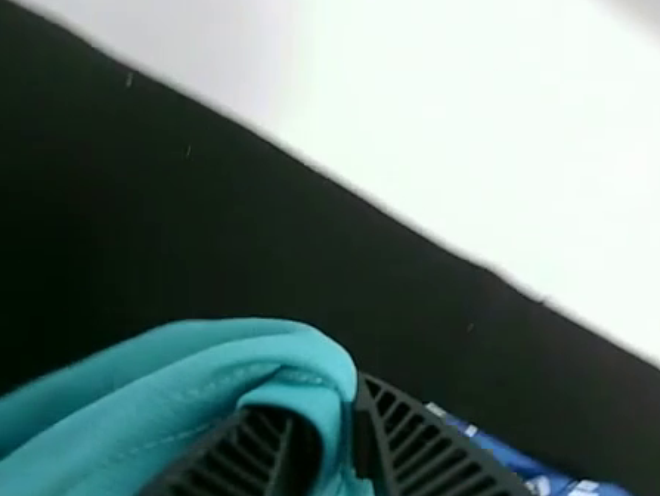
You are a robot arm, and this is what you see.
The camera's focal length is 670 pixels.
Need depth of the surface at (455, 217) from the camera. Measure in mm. 495 millimeters
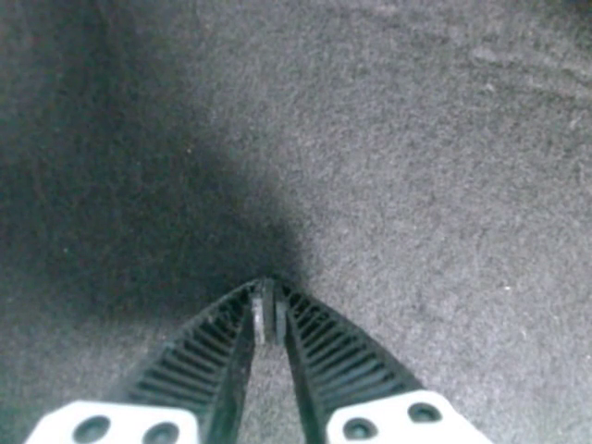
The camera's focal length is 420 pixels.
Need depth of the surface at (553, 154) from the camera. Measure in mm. 129 millimeters
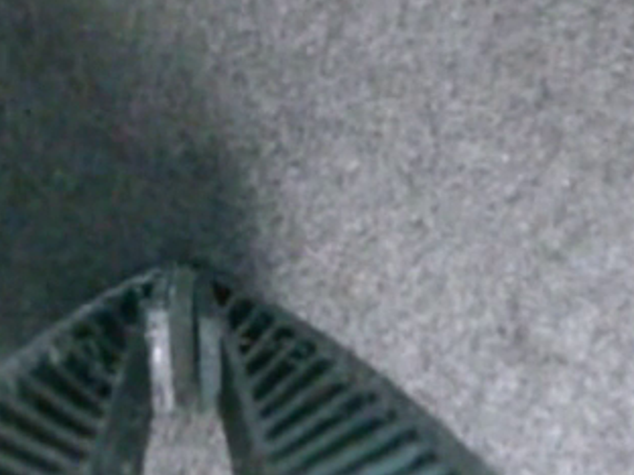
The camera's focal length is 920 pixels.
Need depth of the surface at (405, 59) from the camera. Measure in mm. 130 millimeters
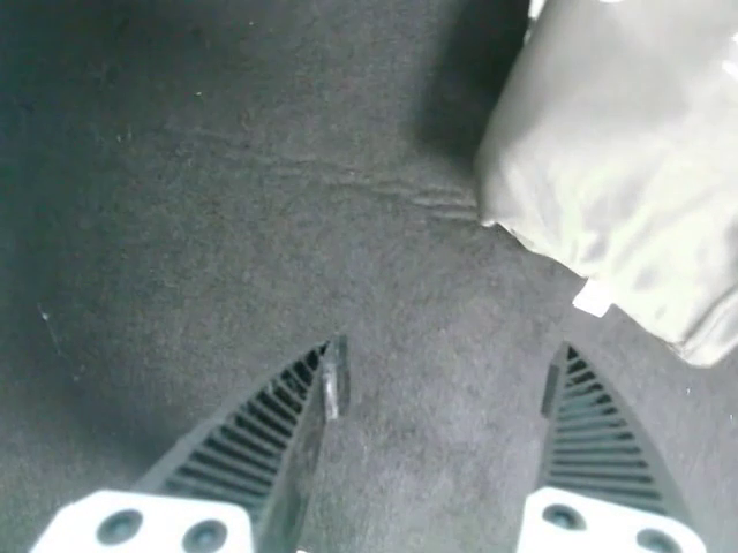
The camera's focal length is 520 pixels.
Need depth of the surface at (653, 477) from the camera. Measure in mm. 86 millimeters
